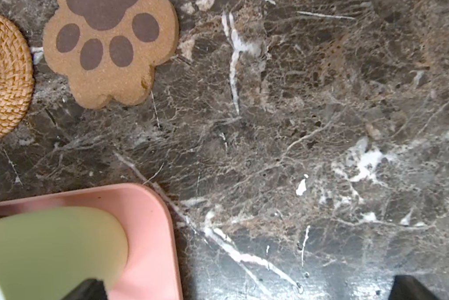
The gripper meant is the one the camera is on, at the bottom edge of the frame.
How far am I from the green cup located at (9, 275), measured at the fingertips? No need to be exact. Answer in a sentence.
Answer:
Distance is 120 mm.
